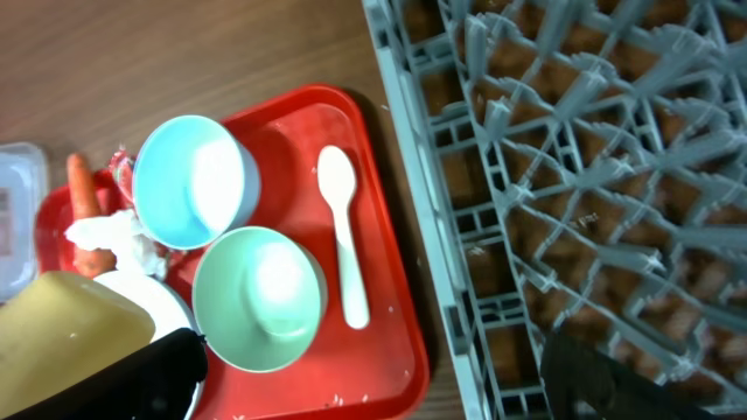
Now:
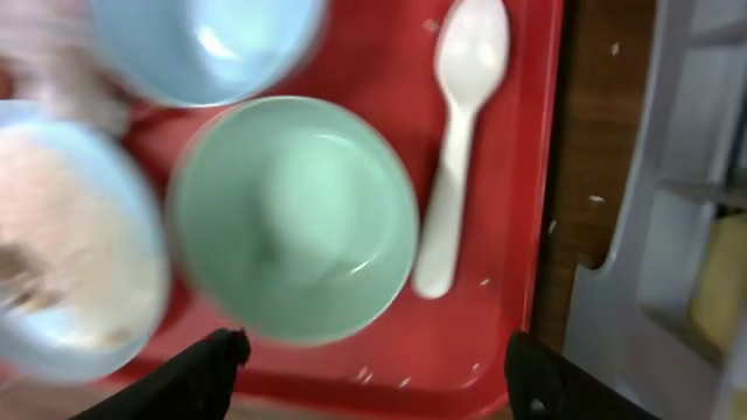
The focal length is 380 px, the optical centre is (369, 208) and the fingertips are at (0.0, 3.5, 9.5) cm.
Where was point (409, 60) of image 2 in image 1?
[308, 190]
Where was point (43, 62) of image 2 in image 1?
[129, 247]
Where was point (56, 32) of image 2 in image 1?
[130, 229]
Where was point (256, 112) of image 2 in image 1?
[227, 242]
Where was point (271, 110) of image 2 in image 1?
[235, 238]
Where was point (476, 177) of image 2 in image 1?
[363, 245]
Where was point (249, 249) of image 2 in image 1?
[249, 328]
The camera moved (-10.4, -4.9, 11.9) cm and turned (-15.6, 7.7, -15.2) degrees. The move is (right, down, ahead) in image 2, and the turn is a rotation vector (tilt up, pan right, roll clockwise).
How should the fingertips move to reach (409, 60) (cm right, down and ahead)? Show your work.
In image 1: (308, 190)
Lens distortion: small
With the camera's turn undone = (308, 190) rotated by (15.6, -7.7, 15.2) degrees = (271, 57)
Shift in x = 271 - 409 = -138 px
Pixels from centre = 271 - 369 = -98 px
Depth = (focal length * move right - pixels from centre * move ahead) / shift = (380 * (-10.4) - (-98) * 11.9) / (-138) = (-3952 - (-1166.2)) / (-138) = -2785.8 / (-138) = 20.2 cm
Right of the camera = (x - centre x) * depth / focal length = (409 - 369) * 20.2 / 380 = 2.1 cm
Down from the camera = (y - centre y) * depth / focal length = (60 - 208) * 20.2 / 380 = -7.9 cm
From the fingertips = (right, down, depth) - fingertips = (2.1, -7.9, 20.2) - (0.0, 3.5, 9.5) = (2.1, -11.4, 10.7) cm
Between the fingers? no
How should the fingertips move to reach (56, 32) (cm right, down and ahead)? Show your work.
In image 1: (130, 229)
Lens distortion: small
With the camera's turn undone = (130, 229) rotated by (15.6, -7.7, 15.2) degrees = (56, 40)
Shift in y = 40 - 32 = 8 px, too small to triangulate
Depth ≈ 18.7 cm
Right of the camera ≈ -15.6 cm
Down from the camera ≈ -8.8 cm
From the fingertips = (right, down, depth) - fingertips = (-15.6, -8.8, 18.7) - (0.0, 3.5, 9.5) = (-15.6, -12.3, 9.2) cm
Between the fingers? no
